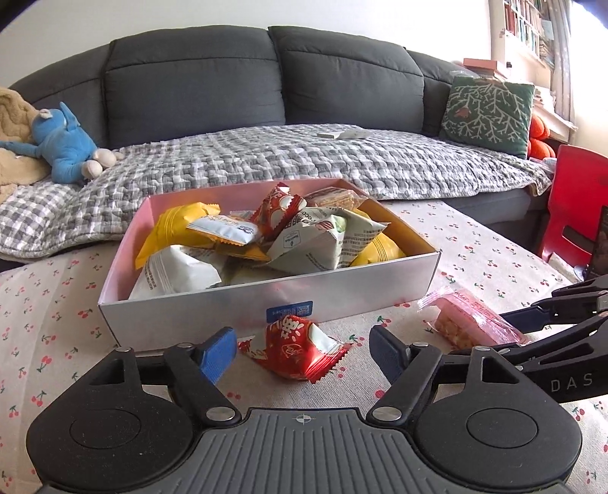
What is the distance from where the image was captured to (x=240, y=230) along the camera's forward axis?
200mm

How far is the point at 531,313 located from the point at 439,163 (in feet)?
1.316

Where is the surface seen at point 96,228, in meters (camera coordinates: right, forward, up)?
(-0.258, 0.280, 0.042)

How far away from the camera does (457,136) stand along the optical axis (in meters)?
0.888

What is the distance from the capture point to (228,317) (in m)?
0.173

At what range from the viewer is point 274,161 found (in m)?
0.383

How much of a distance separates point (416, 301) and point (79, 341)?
0.935 ft

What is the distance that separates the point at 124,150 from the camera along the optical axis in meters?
0.586

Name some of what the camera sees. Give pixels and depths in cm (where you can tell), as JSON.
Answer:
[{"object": "blue plush toy", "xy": [64, 144]}, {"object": "grey sofa", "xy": [198, 83], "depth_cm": 66.2}, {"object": "red chair", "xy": [573, 205]}, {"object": "silver box", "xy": [213, 315], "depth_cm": 16.8}, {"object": "green cushion", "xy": [486, 110], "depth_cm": 79.0}, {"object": "checked quilt", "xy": [304, 155], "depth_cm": 39.7}]

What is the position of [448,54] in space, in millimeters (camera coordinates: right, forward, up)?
(808, 1113, 1169)

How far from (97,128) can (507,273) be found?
38.71 inches

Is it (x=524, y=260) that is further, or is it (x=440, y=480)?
(x=524, y=260)

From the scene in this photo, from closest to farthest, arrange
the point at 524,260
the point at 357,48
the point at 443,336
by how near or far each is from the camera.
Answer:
the point at 443,336 → the point at 524,260 → the point at 357,48

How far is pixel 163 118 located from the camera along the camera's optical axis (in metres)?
0.646

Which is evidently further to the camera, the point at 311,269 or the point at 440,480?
the point at 311,269

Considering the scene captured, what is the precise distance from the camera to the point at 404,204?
16.48 inches

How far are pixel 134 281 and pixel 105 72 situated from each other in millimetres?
837

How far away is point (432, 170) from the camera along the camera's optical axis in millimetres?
454
